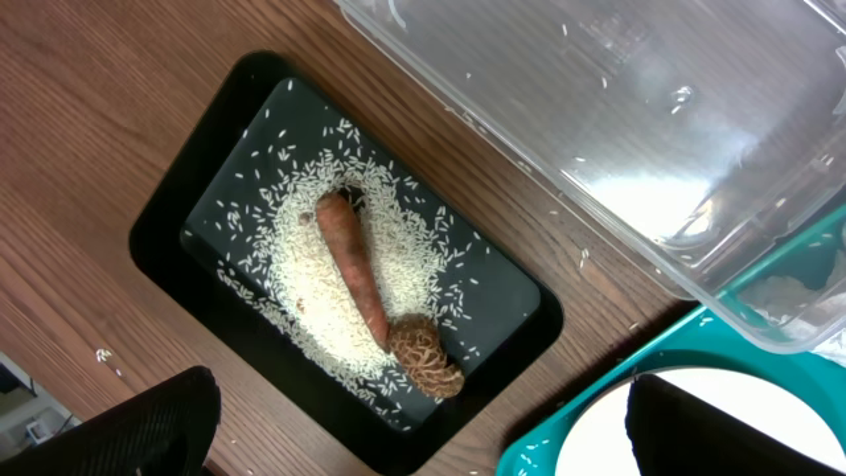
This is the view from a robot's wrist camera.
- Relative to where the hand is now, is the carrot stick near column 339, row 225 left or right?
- From what I can see, left.
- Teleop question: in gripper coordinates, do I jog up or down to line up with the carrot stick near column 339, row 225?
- It's down in the gripper's frame.
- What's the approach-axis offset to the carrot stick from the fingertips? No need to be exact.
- 20 centimeters from the fingertips.
